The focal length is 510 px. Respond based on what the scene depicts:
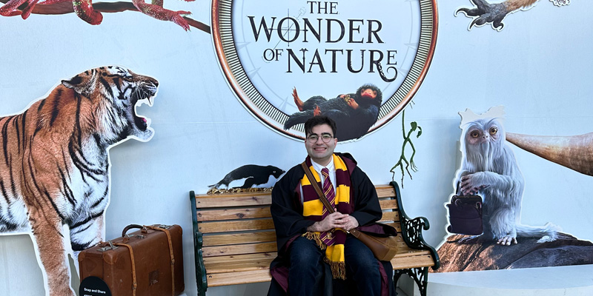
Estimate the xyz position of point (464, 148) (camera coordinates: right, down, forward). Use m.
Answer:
(1.26, 0.00, 3.84)

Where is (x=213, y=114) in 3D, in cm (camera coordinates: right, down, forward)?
(-58, -24, 358)

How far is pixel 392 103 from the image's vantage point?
12.5 feet

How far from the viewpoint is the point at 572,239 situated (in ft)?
13.8

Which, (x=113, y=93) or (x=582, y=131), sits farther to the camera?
(x=582, y=131)

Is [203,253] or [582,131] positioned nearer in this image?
[203,253]

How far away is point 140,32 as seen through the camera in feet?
11.2

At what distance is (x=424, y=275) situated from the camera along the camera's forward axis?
11.4 feet

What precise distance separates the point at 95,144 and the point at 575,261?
150 inches

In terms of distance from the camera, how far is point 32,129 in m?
3.26

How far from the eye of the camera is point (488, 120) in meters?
3.83

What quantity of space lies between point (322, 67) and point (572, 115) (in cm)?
210

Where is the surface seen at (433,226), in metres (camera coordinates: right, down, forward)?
(1.07, 0.61, 4.01)

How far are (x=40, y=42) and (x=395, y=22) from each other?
95.8 inches

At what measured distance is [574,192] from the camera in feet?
13.8

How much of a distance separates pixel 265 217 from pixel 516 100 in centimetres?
216

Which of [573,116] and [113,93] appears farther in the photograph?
[573,116]

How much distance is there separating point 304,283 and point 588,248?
8.74 feet

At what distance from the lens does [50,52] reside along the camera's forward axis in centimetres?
332

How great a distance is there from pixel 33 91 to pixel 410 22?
2.65 meters

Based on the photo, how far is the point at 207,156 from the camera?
11.8 ft
